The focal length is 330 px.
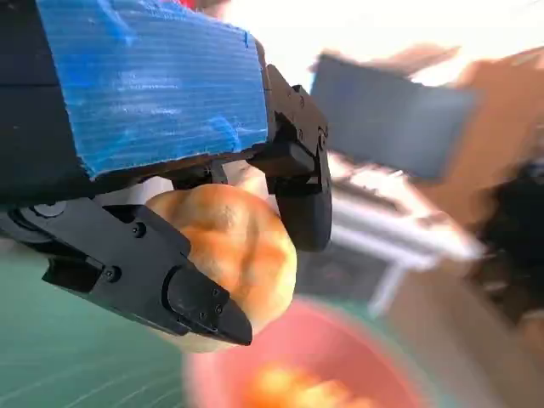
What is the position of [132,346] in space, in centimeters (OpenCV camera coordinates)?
(-15.1, 15.2, 36.0)

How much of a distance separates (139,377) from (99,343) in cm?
6.1

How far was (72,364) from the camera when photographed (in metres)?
0.315

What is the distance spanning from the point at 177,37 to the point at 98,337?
0.379 m

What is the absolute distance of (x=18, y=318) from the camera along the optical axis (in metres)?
0.344

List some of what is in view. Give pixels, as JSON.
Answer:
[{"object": "roll", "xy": [234, 246]}]

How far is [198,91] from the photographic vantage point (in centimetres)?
6.6

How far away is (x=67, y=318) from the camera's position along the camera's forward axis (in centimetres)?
36.6

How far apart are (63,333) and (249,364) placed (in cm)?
19.8

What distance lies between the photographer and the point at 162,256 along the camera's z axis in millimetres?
87

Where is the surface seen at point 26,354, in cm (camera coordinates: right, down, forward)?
(-22.9, 13.9, 31.0)

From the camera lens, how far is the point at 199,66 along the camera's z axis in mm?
66

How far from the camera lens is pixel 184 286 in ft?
0.298

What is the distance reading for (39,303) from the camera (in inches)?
14.69
